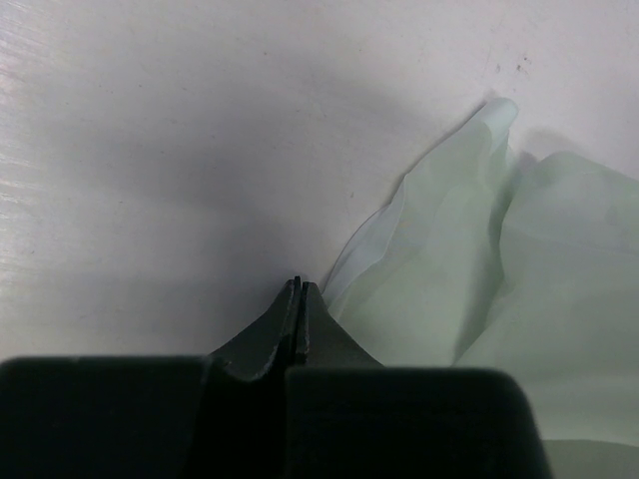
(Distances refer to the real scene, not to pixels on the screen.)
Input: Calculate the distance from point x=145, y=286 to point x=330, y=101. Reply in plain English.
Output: They're about 90 millimeters apart.
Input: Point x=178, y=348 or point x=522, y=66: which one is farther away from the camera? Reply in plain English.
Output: Point x=522, y=66 sits farther back.
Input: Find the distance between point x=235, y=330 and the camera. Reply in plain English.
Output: 146 millimeters.
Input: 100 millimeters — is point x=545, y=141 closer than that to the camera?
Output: No.
